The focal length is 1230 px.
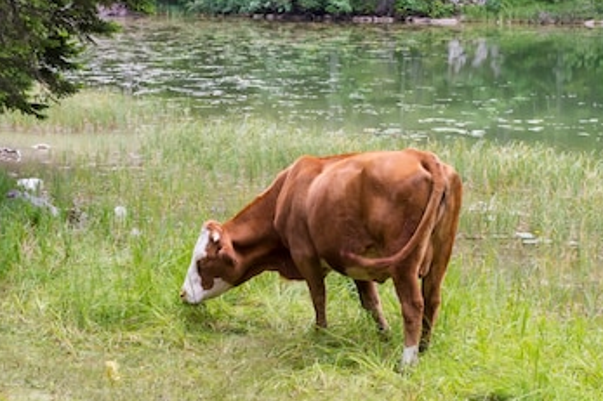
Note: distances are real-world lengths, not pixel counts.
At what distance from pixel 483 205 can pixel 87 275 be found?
6.07 m

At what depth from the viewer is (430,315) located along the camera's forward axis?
837 cm

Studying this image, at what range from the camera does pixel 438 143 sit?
18.9 metres

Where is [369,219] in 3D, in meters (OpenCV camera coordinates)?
(0.45, 0.13, 8.06)

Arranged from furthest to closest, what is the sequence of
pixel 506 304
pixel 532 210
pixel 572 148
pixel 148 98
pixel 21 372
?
pixel 148 98 > pixel 572 148 > pixel 532 210 > pixel 506 304 > pixel 21 372

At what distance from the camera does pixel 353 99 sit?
2604cm

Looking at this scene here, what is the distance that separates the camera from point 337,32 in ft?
145

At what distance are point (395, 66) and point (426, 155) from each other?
25340mm

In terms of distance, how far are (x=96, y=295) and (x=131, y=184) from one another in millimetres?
5397

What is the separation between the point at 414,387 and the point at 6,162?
33.3 ft

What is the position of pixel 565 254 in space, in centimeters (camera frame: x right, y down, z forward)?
(259, 53, 1198)

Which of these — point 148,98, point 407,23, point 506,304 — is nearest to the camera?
point 506,304

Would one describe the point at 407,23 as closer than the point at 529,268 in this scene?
No

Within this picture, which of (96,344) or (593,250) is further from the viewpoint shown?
(593,250)

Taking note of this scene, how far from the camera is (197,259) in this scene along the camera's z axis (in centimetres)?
883

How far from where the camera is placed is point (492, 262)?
11469 millimetres

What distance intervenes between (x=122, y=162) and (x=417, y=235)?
367 inches

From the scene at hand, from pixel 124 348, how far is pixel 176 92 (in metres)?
18.0

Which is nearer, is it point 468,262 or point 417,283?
point 417,283

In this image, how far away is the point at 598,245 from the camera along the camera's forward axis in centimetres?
1288

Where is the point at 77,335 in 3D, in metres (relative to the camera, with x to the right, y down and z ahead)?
(-1.56, 0.94, 8.58)

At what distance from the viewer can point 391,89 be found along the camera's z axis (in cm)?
2820

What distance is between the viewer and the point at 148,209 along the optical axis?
1253 cm
